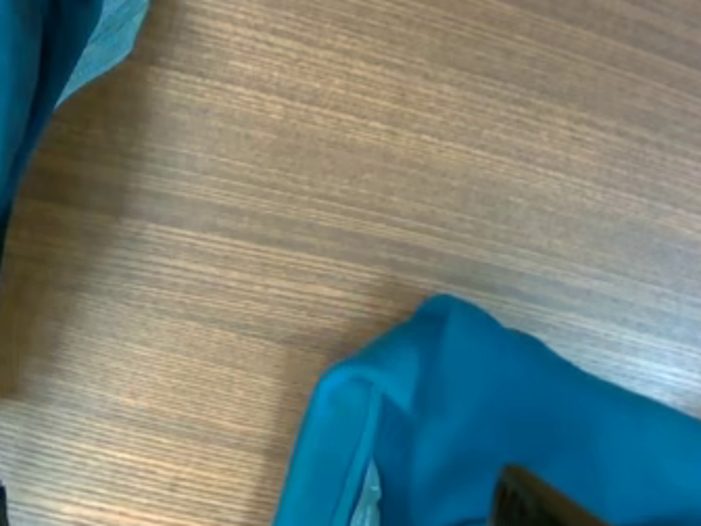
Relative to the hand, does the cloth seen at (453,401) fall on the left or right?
My answer: right.

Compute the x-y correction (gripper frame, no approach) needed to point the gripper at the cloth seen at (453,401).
Go 0.089 m to the right and 0.118 m down.

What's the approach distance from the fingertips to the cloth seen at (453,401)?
The cloth seen at (453,401): 0.172 m.

